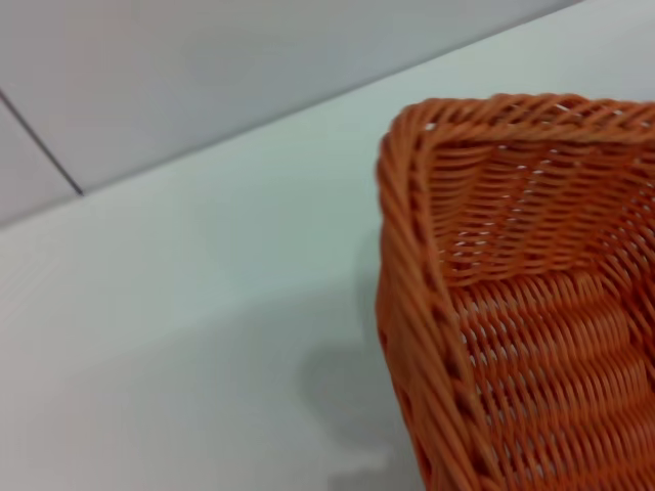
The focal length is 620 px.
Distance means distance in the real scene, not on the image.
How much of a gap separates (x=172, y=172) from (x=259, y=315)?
0.15 metres

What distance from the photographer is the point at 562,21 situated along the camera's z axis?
493 mm

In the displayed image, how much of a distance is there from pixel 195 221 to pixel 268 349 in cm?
12.1

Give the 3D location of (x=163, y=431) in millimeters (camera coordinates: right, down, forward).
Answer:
(-93, 109, 372)

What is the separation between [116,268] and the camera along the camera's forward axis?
443 millimetres

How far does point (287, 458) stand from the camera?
356 millimetres

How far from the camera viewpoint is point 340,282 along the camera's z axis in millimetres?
416

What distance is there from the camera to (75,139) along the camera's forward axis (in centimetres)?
43.9

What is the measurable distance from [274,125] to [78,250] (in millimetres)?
178

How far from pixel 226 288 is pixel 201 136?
13.5 centimetres

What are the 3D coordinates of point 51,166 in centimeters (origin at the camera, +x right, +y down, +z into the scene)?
(-19.1, -5.8, 44.7)

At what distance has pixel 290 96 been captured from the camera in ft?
1.64

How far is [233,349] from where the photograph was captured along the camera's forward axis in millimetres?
400

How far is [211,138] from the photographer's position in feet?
1.63

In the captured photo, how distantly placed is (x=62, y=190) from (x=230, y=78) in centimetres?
15.1

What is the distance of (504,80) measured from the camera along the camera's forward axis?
478mm

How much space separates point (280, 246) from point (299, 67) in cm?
14.2

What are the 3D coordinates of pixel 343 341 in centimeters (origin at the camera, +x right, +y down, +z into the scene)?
(1.4, 5.8, 39.0)
